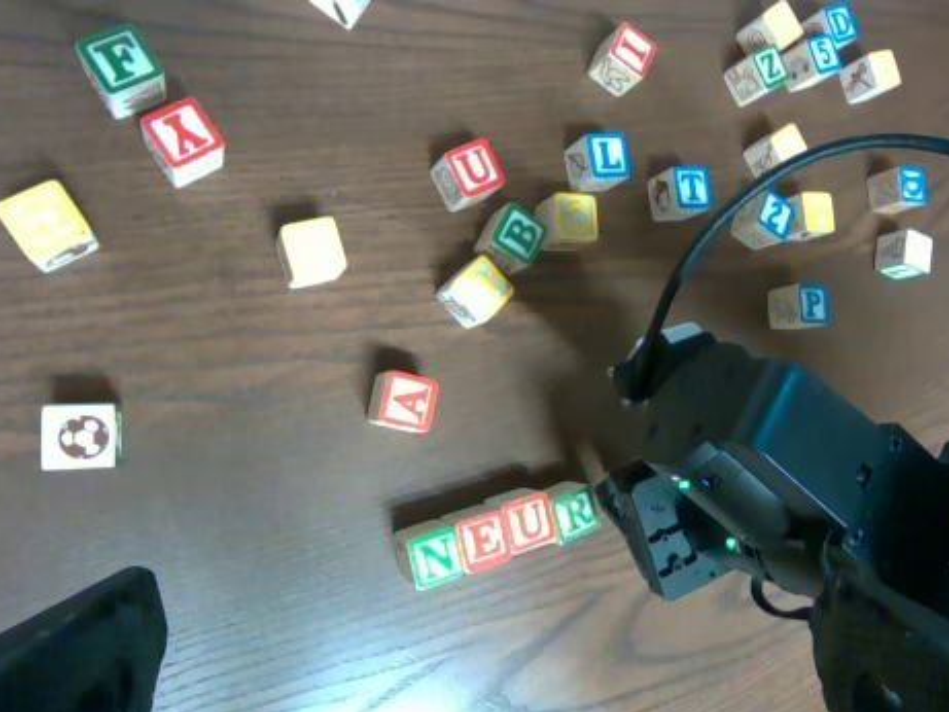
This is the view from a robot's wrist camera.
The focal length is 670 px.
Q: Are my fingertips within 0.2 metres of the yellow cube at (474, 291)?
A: no
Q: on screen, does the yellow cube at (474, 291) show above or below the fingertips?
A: above
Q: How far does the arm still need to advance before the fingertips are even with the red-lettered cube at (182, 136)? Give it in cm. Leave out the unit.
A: 28.6
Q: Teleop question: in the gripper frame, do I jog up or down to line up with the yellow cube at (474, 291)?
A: down
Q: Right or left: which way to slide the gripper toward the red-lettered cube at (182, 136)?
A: left
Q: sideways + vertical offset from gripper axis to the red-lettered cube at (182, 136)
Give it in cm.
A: 15.3 left, 3.0 up
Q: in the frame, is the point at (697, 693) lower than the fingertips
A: yes
